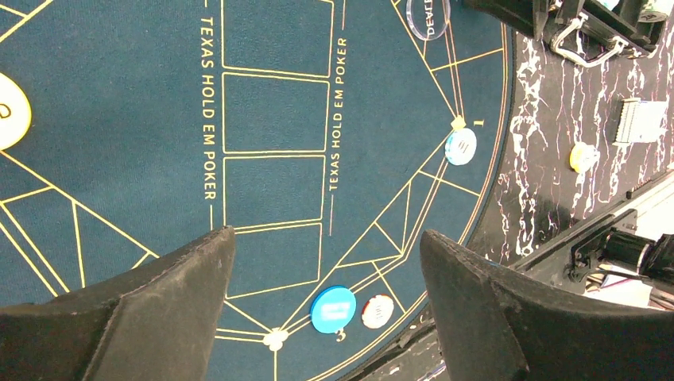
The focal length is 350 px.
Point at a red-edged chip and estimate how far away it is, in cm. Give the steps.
Pixel: (377, 312)
Edge pixels: (367, 327), (388, 295)
Size in pixels = sqrt((388 - 367)^2 + (327 - 295)^2) = 38 px
Actual size ≈ 4.2 cm
Depth = focal length * actual size / size in pixels = 350 * 4.2 / 38 = 38.7 cm
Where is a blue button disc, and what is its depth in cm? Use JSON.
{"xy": [332, 308], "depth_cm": 34.5}
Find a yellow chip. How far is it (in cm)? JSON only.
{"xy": [582, 157], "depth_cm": 51.4}
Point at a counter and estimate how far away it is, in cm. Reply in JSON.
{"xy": [540, 206], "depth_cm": 49.7}
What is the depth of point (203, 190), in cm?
26.5
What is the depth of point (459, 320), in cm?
10.4
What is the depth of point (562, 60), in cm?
44.3
